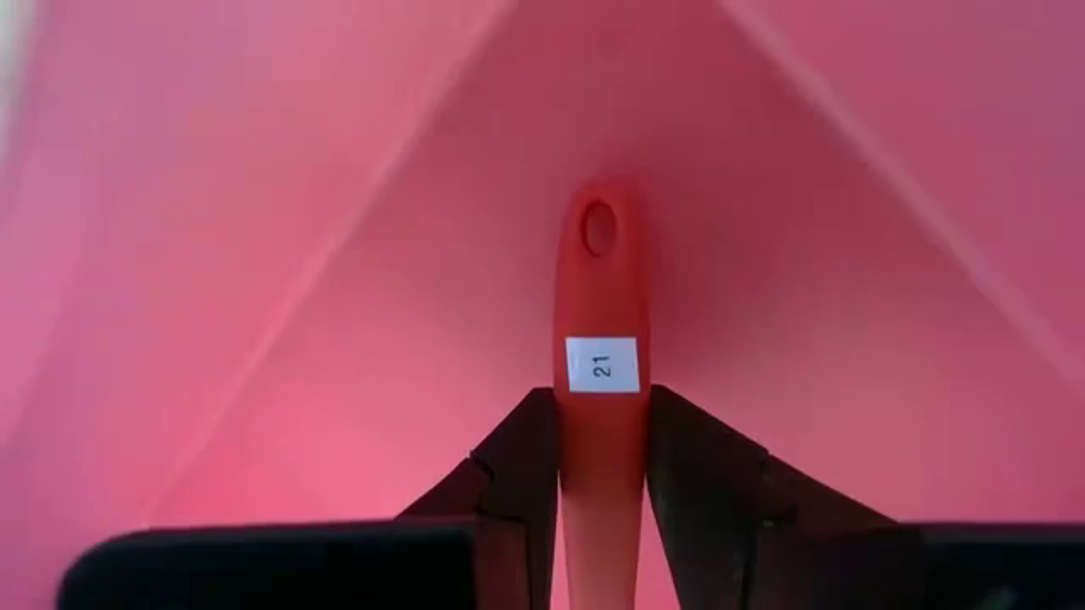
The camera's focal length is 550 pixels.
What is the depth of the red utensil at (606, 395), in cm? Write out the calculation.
Physical size ≈ 1.6 cm
Edge pixels: (555, 395), (648, 395)
Apparent size = 648 − 555 = 93 px
Depth = focal length × physical size ÷ apparent size = 550 × 1.6 ÷ 93 = 9.5 cm
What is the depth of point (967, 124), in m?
0.09
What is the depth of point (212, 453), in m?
0.17
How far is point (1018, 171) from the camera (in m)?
0.09
